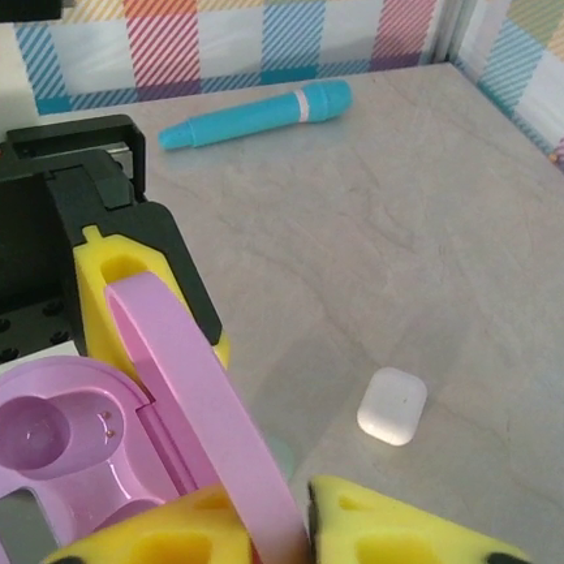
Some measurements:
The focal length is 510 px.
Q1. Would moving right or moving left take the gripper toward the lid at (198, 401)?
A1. Left.

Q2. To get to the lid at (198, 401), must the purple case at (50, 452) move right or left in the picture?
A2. Right.

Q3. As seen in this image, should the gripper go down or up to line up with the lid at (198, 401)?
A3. Up.

